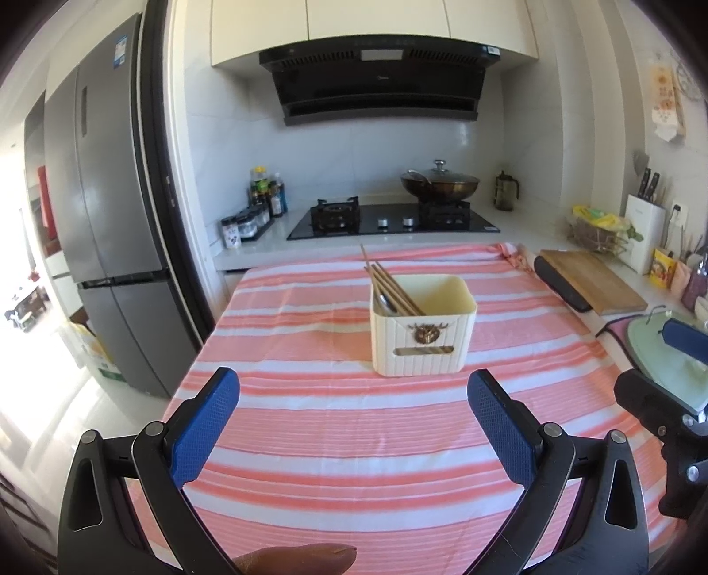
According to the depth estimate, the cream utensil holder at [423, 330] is three hundred eighty-three millimetres from the camera.
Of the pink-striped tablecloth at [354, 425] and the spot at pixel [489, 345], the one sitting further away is the spot at pixel [489, 345].
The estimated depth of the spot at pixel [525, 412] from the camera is seventy-two millimetres.
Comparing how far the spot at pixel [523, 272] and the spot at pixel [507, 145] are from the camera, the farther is the spot at pixel [507, 145].
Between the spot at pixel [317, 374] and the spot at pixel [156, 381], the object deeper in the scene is the spot at pixel [156, 381].
